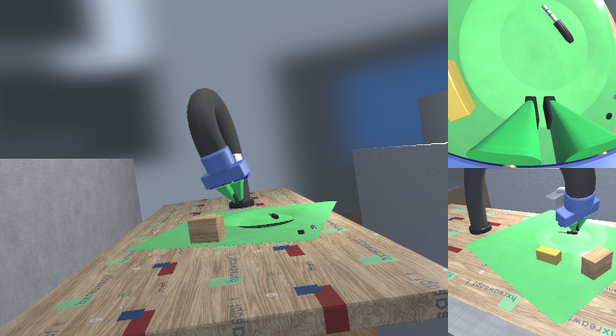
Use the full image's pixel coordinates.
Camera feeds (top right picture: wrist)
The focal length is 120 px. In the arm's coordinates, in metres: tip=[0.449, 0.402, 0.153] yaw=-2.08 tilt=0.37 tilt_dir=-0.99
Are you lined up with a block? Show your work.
Block: pixel (450, 90)
Going straight down, the gripper lands at: (526, 88)
Offset right in the image ≈ -0.087 m
Offset up in the image ≈ 0.003 m
Image right, in the arm's axes = (cos(yaw), sin(yaw)) = (cos(-2.08), sin(-2.08)) = (-0.487, -0.873)
Image up, in the arm's axes = (-sin(yaw), cos(yaw)) = (0.873, -0.487)
Move = offset right · image right + offset up · image up = -0.087 · (-0.487, -0.873) + 0.003 · (0.873, -0.487) = (0.045, 0.074) m
Target = tip + move = (0.449, 0.402) + (0.045, 0.074) = (0.494, 0.476) m
Distance to move = √(0.045² + 0.074²) = 0.087 m
Lined up (within 0.02 m)? 0.087 ≥ 0.02, so no
